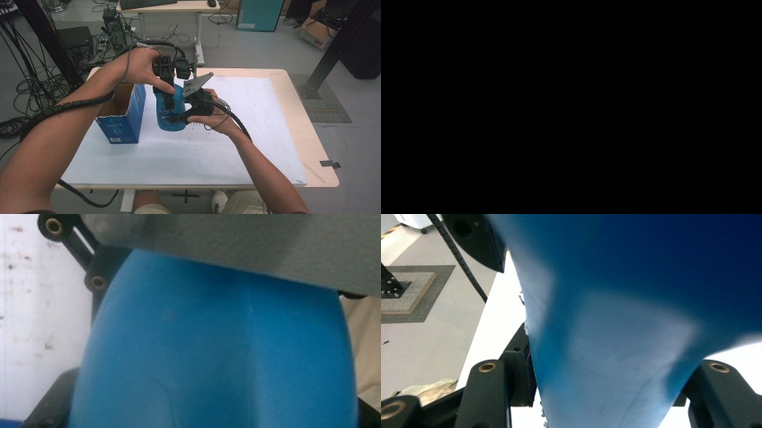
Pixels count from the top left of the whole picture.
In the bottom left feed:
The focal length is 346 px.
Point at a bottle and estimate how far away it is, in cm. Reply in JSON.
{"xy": [209, 383], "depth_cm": 6.2}
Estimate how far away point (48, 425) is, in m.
0.076
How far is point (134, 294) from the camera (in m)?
0.071
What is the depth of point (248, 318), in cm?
6.3
